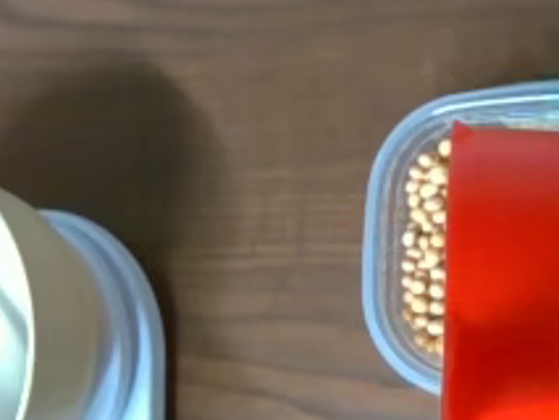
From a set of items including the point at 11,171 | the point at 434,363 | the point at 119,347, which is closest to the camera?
the point at 434,363

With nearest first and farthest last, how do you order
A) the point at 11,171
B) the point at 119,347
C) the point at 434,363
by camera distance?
the point at 434,363
the point at 119,347
the point at 11,171

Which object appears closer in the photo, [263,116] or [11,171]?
[263,116]

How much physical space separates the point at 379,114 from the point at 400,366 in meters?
0.144

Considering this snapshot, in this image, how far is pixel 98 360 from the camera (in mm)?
415

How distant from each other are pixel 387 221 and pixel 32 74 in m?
0.271

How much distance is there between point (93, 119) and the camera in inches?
19.54

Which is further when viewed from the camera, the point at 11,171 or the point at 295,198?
the point at 11,171

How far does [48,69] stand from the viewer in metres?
0.516

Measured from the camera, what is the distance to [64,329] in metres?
0.385

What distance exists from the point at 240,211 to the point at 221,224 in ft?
0.040

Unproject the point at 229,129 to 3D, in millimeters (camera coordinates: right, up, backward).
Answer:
(-23, 40, -454)

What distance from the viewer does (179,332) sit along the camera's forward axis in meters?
0.452

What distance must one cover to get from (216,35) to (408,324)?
20.8 centimetres

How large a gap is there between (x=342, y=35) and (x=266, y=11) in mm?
46

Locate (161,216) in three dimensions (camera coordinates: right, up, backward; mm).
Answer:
(-59, -4, -467)

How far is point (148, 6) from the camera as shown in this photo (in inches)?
19.23

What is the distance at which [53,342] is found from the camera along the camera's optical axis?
37.4 cm

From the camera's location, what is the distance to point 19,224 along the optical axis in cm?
38.4

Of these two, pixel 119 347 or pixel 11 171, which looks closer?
pixel 119 347

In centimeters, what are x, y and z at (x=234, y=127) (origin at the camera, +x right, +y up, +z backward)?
(-2.0, 4.1, -45.3)

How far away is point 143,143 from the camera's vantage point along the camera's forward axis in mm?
478

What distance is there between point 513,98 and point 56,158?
28.3 centimetres
